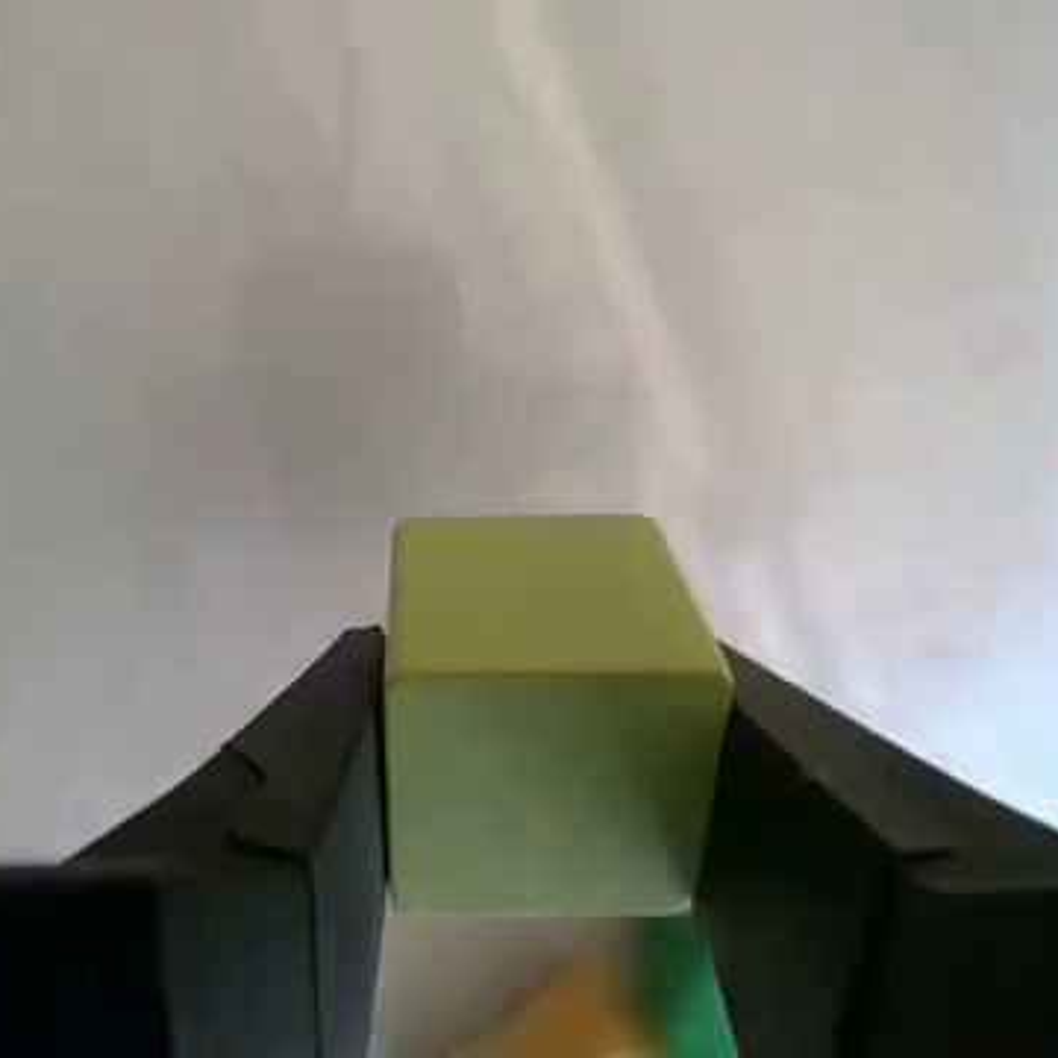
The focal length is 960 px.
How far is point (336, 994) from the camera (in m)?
0.07
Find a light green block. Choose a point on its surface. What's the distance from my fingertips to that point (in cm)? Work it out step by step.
Where the fingertips would meet: pixel (522, 695), depth ≈ 10.9 cm
Light green block: pixel (559, 680), depth ≈ 8.2 cm
Forward = object depth - fingertip depth = 8.2 - 10.9 = -2.7 cm
Right of the fingertips ≈ 0.1 cm
Down from the fingertips ≈ -0.6 cm
Total distance = √(forward² + right² + down²) = √((-2.7)² + 0.1² + (-0.6)²) = 2.8 cm
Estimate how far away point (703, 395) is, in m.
0.19
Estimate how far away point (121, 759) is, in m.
0.20
